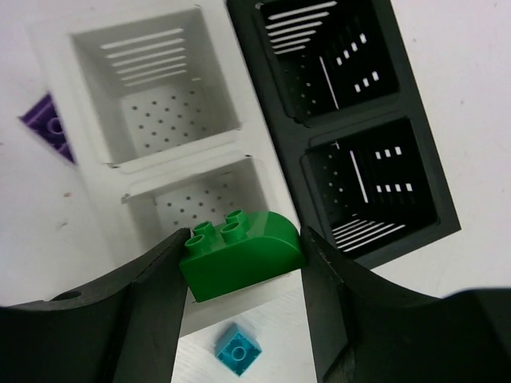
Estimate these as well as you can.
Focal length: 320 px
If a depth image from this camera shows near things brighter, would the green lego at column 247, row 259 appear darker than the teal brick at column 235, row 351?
no
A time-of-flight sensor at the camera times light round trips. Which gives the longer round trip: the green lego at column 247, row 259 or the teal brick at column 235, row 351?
the teal brick
